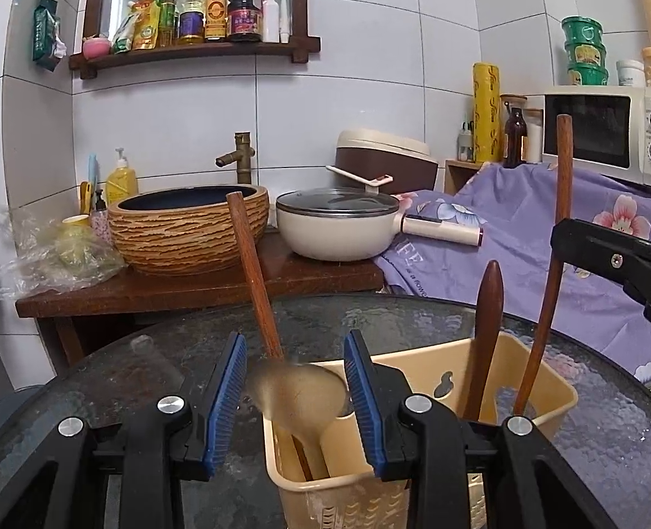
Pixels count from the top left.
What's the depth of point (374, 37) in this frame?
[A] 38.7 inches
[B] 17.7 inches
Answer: [A]
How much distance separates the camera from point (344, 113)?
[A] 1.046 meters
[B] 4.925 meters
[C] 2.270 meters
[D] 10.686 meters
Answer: [A]
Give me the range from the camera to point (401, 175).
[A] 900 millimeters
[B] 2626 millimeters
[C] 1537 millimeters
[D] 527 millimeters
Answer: [A]
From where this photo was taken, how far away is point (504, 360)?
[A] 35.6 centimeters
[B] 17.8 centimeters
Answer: [B]
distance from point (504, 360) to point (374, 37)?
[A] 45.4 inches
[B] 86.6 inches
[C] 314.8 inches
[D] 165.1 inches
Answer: [A]
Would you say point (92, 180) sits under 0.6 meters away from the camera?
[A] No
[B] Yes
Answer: [A]
